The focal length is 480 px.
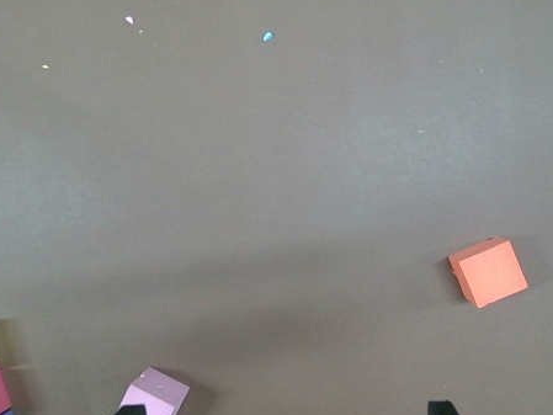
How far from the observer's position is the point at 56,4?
2.112 feet

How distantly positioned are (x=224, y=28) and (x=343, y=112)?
0.18 metres

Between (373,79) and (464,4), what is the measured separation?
0.455ft

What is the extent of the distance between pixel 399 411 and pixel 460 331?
0.13m

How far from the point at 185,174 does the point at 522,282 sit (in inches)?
16.86

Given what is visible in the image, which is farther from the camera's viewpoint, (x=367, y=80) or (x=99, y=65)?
(x=99, y=65)

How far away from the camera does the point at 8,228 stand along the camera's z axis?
666 millimetres

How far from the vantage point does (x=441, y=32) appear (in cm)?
57.0

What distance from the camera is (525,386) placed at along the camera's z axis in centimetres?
56.9

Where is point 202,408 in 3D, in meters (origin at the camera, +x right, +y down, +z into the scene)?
(-0.099, 0.270, 0.636)

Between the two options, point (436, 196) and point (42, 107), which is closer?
point (436, 196)

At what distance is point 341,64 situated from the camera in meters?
0.59

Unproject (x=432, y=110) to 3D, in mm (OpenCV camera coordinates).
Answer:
(192, -119, 575)

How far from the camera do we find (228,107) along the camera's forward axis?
0.61 m

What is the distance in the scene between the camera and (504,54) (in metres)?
0.56

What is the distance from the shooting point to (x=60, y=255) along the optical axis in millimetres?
656
